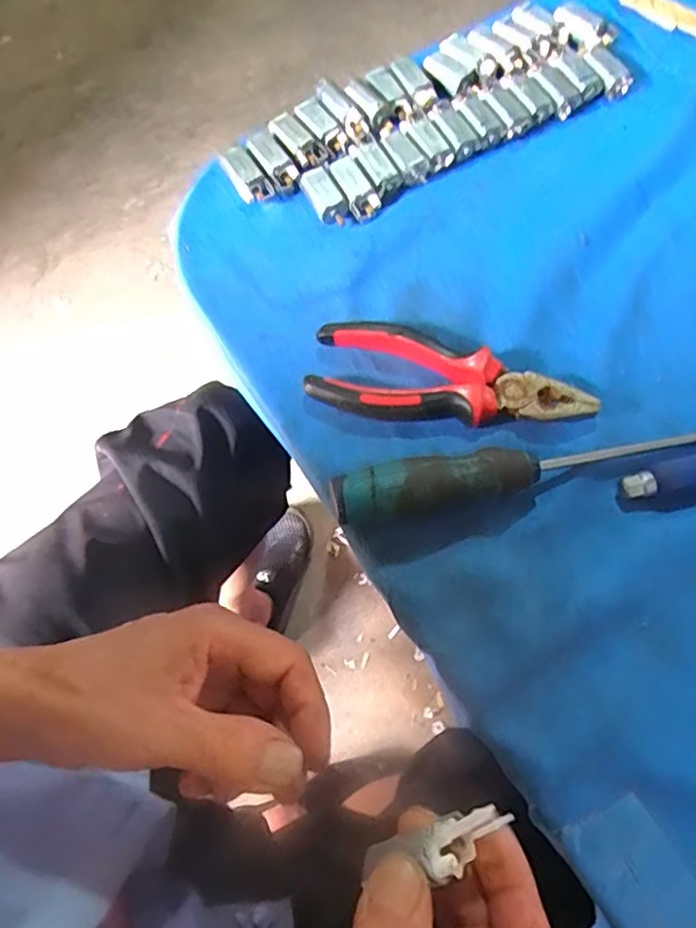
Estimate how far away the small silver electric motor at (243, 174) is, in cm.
40.6
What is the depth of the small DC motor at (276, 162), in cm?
40.5
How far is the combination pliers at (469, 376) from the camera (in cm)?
34.1
